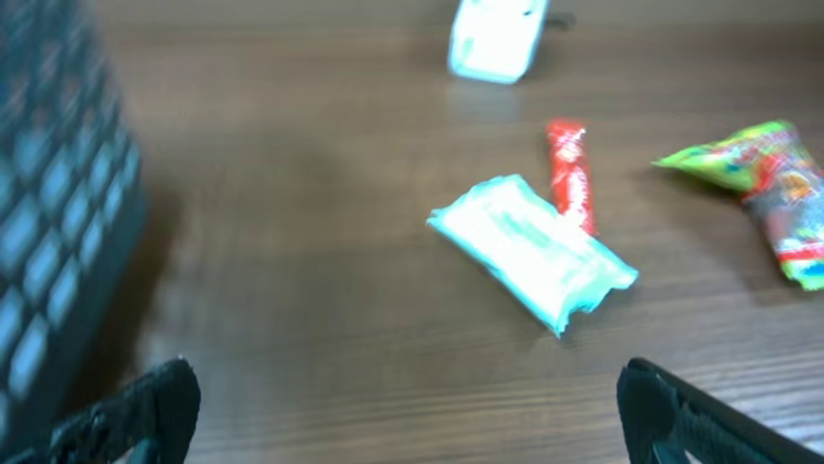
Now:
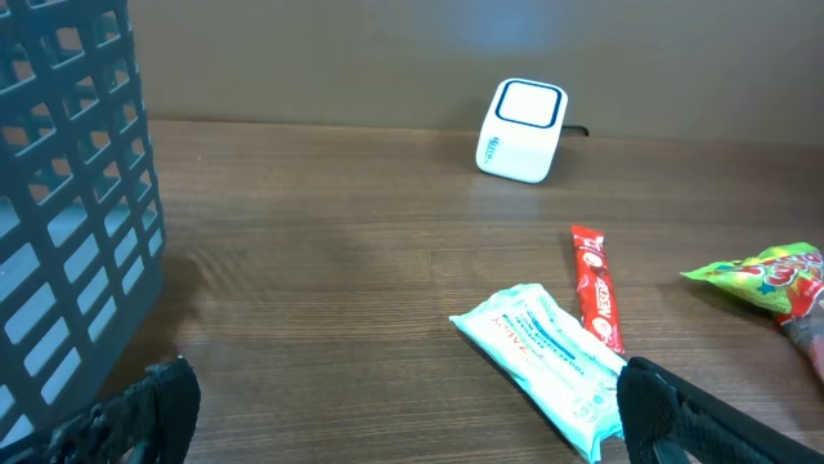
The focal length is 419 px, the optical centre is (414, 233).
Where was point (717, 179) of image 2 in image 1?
[701, 64]
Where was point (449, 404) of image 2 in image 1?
[430, 296]
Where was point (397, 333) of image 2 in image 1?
[378, 237]
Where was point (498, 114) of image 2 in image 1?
[472, 10]
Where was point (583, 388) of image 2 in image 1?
[552, 272]
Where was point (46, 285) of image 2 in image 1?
[26, 212]
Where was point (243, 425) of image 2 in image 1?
[242, 329]
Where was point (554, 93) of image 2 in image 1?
out of view
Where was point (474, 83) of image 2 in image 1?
out of view
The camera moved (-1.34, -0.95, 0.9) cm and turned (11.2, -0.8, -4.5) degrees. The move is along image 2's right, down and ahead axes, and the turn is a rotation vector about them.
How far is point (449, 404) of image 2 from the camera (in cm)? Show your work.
Match in image 1: (430, 296)
Lens distortion: small
Without the rotation = (430, 296) rotated by (-11.2, 0.8, 4.5) degrees = (428, 385)
Shift in x = 428 - 449 = -21 px
Pixels from centre = 428 - 414 = 14 px
Depth = (focal length * move right - pixels from centre * move ahead) / shift = (419 * (-1.34) - 14 * 0.9) / (-21) = (-561.46 - 12.6) / (-21) = -574.06 / (-21) = 27.3 cm
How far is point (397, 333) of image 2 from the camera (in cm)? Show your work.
Match in image 1: (378, 237)
Lens distortion: small
Without the rotation = (378, 237) rotated by (-11.2, 0.8, 4.5) degrees = (380, 317)
Shift in x = 380 - 397 = -17 px
Pixels from centre = 380 - 414 = -34 px
Depth = (focal length * move right - pixels from centre * move ahead) / shift = (419 * (-1.34) - (-34) * 0.9) / (-17) = (-561.46 - (-30.6)) / (-17) = -530.86 / (-17) = 31.2 cm
